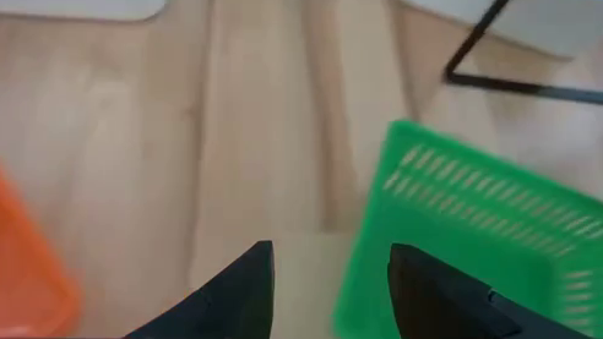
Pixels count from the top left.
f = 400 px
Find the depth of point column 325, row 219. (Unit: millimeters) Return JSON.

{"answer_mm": 229}

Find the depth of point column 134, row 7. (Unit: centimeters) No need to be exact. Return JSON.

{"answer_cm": 27}

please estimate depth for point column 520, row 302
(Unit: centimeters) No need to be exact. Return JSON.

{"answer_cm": 23}

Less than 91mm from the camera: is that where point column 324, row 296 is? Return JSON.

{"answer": false}

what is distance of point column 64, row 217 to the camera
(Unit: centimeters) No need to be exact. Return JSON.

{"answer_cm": 20}

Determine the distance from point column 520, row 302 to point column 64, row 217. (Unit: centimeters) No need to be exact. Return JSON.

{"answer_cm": 26}

